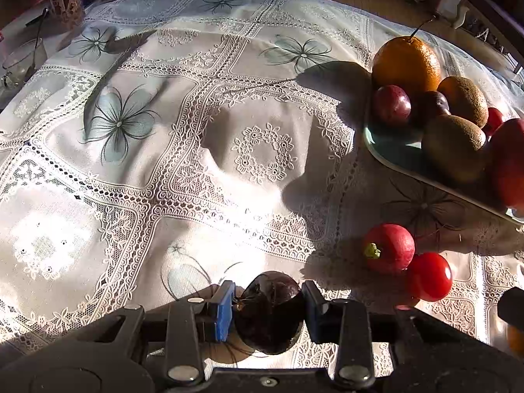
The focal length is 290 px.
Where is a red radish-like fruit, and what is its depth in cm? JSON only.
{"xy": [387, 244], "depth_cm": 17.5}
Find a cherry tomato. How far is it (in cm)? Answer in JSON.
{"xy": [428, 274], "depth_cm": 17.2}
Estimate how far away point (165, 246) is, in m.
0.169
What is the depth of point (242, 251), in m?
0.185
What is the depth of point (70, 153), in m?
0.192
